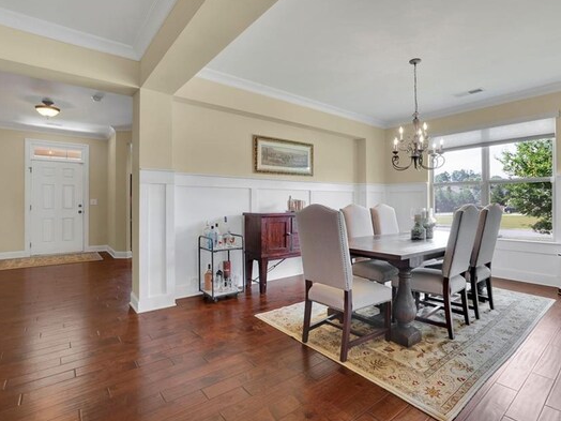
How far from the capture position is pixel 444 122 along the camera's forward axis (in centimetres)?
492

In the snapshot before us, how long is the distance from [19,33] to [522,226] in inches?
239

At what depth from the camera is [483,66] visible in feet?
10.8

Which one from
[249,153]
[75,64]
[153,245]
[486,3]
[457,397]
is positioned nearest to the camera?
[457,397]

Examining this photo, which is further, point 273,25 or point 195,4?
point 273,25

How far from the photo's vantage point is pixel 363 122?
17.6 ft

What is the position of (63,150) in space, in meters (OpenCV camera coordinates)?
(-4.43, -1.24, 6.74)

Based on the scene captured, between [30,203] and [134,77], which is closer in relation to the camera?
[134,77]

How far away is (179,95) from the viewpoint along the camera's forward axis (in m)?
3.54

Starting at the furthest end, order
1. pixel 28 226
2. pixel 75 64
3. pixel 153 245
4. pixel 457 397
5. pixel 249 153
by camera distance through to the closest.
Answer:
pixel 28 226, pixel 249 153, pixel 153 245, pixel 75 64, pixel 457 397

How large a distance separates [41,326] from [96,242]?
14.6 ft

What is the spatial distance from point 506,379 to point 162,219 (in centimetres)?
327

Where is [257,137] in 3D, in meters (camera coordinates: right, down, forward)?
(-0.31, -1.03, 4.38)

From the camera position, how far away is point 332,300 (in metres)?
2.29

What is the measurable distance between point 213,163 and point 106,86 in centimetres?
138

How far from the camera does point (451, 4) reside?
2.26 m

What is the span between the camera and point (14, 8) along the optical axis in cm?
253

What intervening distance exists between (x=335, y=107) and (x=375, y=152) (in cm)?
129

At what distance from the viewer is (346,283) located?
2146 mm

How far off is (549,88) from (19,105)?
24.8 ft

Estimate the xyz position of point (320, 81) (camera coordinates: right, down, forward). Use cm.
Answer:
(51, -162, 385)

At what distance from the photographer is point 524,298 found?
3.35 m

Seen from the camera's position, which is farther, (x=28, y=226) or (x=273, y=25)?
(x=28, y=226)
